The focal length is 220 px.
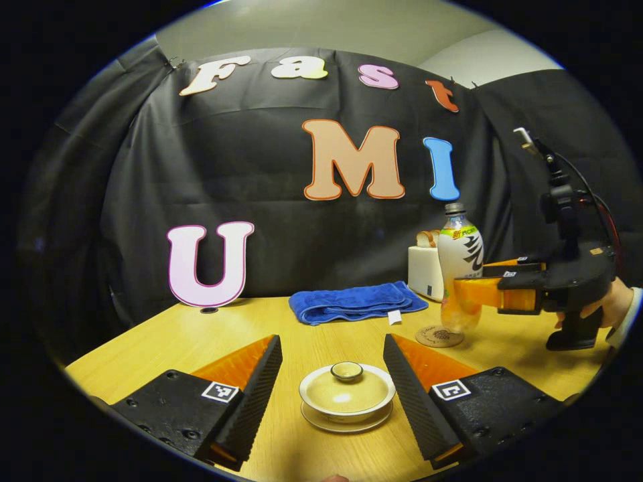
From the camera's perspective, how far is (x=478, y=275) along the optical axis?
22.1cm

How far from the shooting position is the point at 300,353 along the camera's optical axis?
0.302 metres

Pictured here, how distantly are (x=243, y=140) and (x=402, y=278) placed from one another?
0.774 m

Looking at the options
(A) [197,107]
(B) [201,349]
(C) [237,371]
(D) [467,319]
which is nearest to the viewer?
(C) [237,371]

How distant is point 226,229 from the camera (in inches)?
24.94

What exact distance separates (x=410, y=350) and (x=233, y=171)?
2.293ft

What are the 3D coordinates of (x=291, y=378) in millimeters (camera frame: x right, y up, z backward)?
(-43, -206, -227)

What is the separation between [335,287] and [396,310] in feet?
0.927

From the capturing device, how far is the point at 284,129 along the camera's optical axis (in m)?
0.628

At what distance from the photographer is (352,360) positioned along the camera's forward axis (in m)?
0.270

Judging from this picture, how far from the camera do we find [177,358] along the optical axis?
0.796 feet

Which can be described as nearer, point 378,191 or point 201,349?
point 201,349

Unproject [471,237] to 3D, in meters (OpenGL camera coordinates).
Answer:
(0.188, 0.007, -0.223)

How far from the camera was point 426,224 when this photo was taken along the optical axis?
2.372ft

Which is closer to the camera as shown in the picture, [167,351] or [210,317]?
[167,351]

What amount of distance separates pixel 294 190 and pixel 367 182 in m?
0.243

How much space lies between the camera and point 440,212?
28.88 inches

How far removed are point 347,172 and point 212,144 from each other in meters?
0.475

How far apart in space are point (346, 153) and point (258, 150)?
0.291m

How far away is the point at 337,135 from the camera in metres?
0.646

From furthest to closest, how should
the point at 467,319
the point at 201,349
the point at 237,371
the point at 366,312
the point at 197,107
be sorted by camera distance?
the point at 197,107 > the point at 366,312 > the point at 201,349 > the point at 467,319 > the point at 237,371

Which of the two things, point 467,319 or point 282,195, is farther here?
point 282,195

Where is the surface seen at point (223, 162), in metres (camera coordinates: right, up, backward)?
(-0.325, 0.295, -0.612)
